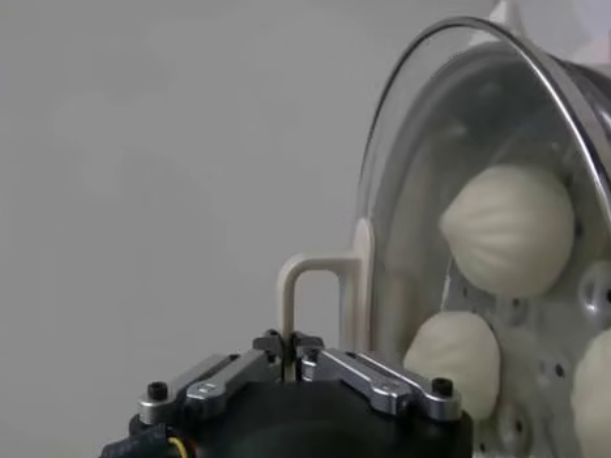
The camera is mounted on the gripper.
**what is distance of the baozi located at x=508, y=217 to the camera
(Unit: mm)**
Looks like 219 millimeters.

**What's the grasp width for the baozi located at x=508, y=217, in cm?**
6.7 centimeters or so.

